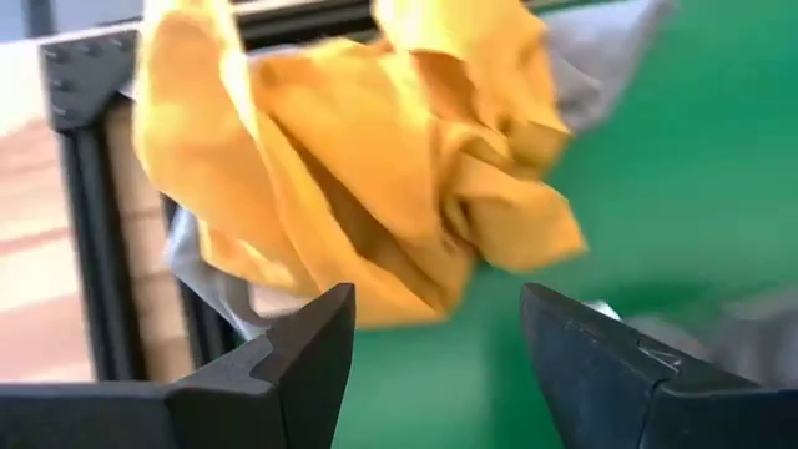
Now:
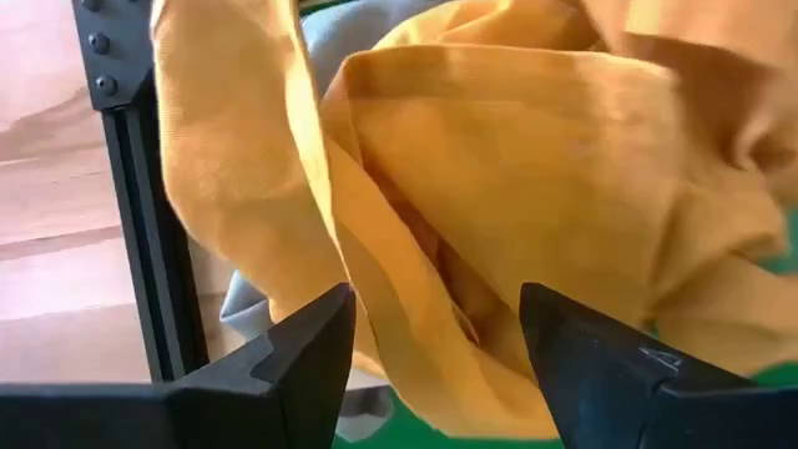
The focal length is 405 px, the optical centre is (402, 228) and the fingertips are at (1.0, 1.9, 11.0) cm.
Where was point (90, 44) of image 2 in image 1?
[55, 84]
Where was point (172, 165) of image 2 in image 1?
[147, 130]
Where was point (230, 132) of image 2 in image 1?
[187, 109]
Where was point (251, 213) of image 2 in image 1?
[197, 159]
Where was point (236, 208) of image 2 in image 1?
[189, 157]
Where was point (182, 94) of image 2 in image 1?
[157, 84]
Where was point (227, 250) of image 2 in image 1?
[182, 184]
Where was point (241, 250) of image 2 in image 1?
[188, 184]
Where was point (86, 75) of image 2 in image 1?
[50, 105]
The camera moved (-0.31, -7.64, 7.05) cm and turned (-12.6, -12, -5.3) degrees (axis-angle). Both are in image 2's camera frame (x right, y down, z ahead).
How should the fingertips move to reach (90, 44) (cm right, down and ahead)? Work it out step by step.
In image 1: (55, 84)
Lens distortion: small
Corrected for the turn = (55, 84) rotated by (12.6, 12, 5.3) degrees = (171, -25)
Shift in x = 171 - 90 = 81 px
Pixels from centre = 171 - 402 = -231 px
Depth = (focal length * move right - pixels from centre * move ahead) / shift = (405 * (-0.31) - (-231) * 7.05) / 81 = (-125.55 - (-1628.55)) / 81 = 1503 / 81 = 18.6 cm
Right of the camera ~ -14.6 cm
Down from the camera ~ -8.5 cm
From the fingertips = (right, down, depth) - fingertips = (-14.6, -8.5, 18.6) - (1.0, 1.9, 11.0) = (-15.6, -10.4, 7.6) cm
Is that point where the fingertips would close? no
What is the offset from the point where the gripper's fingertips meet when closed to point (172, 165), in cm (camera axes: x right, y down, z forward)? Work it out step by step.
In image 1: (147, 130)
Lens distortion: small
Corrected for the turn = (147, 130) rotated by (12.6, 12, 5.3) degrees = (251, 25)
Shift in y = 25 - 165 = -140 px
Pixels from centre = 25 - 228 = -203 px
Depth = (focal length * move down - pixels from centre * move ahead) / shift = (405 * (-7.64) - (-203) * 7.05) / (-140) = (-3094.2 - (-1431.15)) / (-140) = -1663.05 / (-140) = 11.9 cm
Right of the camera = (x - centre x) * depth / focal length = (172 - 402) * 11.9 / 405 = -6.8 cm
Down from the camera = (y - centre y) * depth / focal length = (165 - 228) * 11.9 / 405 = -1.9 cm
From the fingertips = (right, down, depth) - fingertips = (-6.8, -1.9, 11.9) - (1.0, 1.9, 11.0) = (-7.8, -3.8, 0.9) cm
Is that point where the fingertips would close? no
